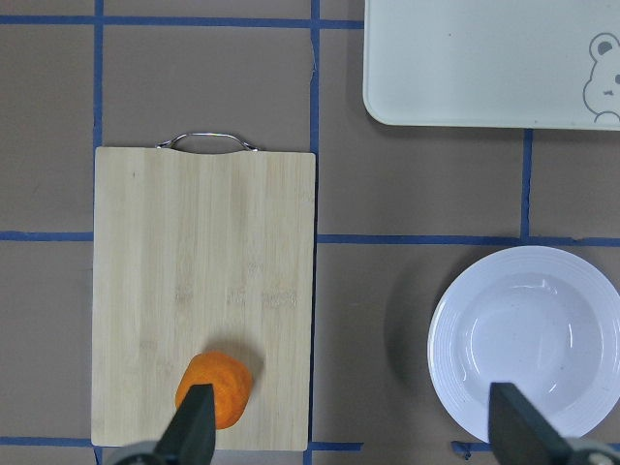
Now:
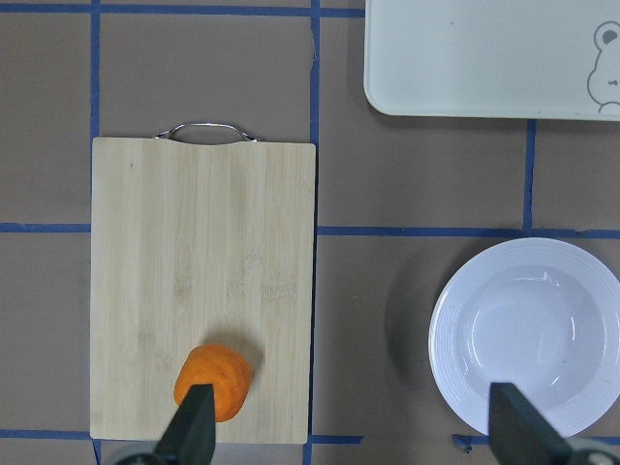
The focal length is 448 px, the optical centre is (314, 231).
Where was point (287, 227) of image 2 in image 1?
[287, 235]
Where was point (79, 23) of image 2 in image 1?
[83, 35]
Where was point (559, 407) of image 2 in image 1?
[558, 413]
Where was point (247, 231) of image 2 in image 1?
[248, 239]
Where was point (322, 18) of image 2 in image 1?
[321, 30]
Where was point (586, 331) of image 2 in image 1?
[584, 339]
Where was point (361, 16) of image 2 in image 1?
[360, 28]
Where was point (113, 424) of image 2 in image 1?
[114, 431]
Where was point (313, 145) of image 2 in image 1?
[313, 155]
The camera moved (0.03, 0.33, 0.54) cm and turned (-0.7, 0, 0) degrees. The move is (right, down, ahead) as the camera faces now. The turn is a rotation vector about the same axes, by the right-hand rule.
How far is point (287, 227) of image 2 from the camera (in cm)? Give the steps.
In image 1: (287, 235)
Lens distortion: small
With the camera's turn undone = (287, 235) rotated by (0.7, 0, 0) degrees = (287, 230)
Parallax in y = 230 - 227 = 3 px, too small to triangulate
Depth by eye ~ 48.7 cm
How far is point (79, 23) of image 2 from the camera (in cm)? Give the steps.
In image 1: (83, 35)
Lens distortion: small
With the camera's turn undone = (83, 35) rotated by (0.7, 0, 0) degrees = (82, 28)
Parallax in y = 28 - 23 = 5 px, too small to triangulate
Depth by eye ~ 48.9 cm
